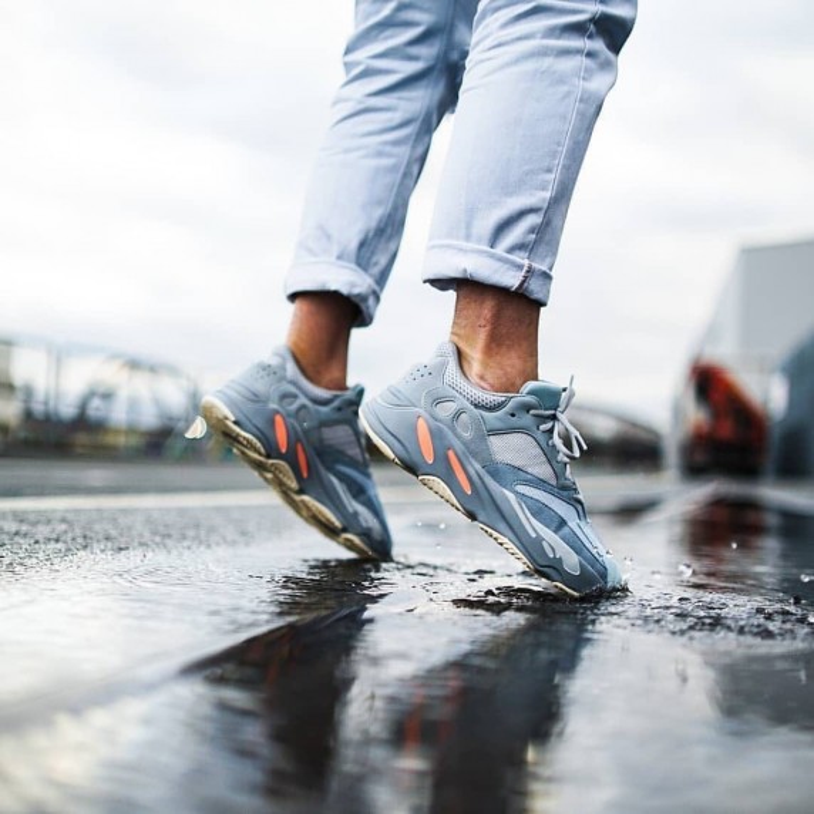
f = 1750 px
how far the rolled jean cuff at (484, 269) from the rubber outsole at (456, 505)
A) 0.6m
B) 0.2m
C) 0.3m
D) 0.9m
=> B) 0.2m
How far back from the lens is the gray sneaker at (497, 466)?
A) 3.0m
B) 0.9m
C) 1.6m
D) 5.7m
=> C) 1.6m
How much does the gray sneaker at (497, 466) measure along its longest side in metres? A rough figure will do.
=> 0.3m
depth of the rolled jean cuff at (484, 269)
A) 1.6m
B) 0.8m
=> A) 1.6m
